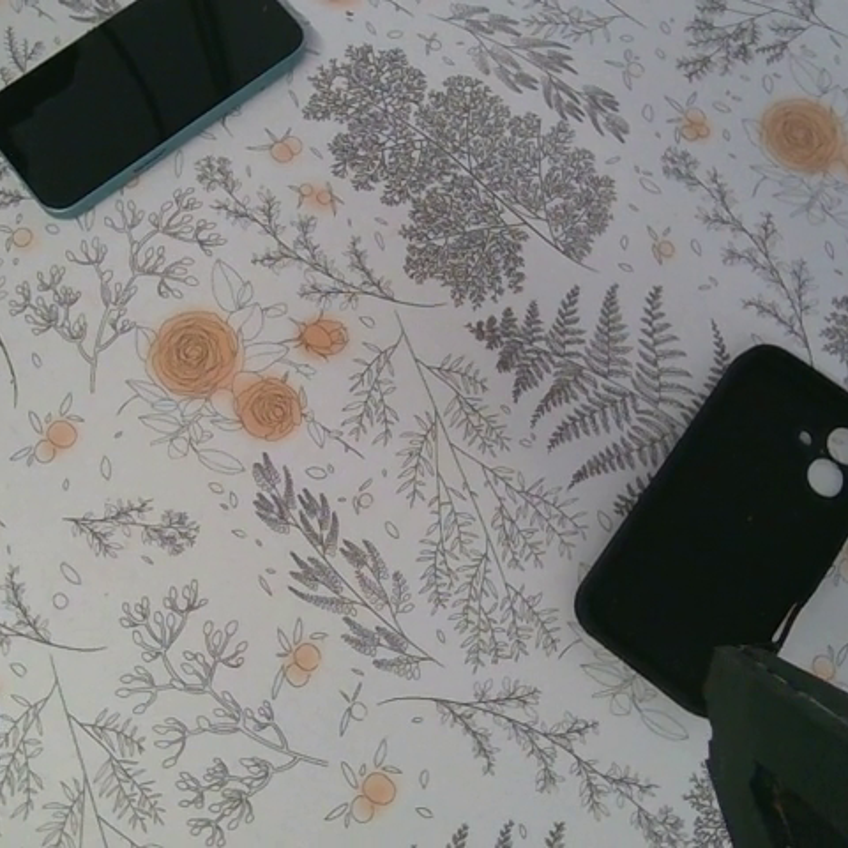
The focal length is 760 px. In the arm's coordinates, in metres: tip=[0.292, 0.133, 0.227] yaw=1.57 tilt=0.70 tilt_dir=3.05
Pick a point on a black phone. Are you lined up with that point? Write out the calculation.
Black phone: at (723, 548)
Going straight down, the gripper lands at: (320, 648)
Error right in the picture ≈ 0.166 m
Error up in the picture ≈ 0.040 m
Picture right, in the arm's axes = (cos(yaw), sin(yaw)) = (cos(1.57), sin(1.57)) = (0.001, 1.000)
Picture up, in the arm's axes = (-sin(yaw), cos(yaw)) = (-1.000, 0.001)
Move = error right × picture right + error up × picture up = 0.166 × (0.001, 1.000) + 0.040 × (-1.000, 0.001) = (-0.040, 0.166) m
Goal = tip + move = (0.292, 0.133) + (-0.040, 0.166) = (0.252, 0.299) m
Distance to move = √((-0.040)² + 0.166²) = 0.171 m
Lined up (within 0.02 m)? 0.171 ≥ 0.02, so no
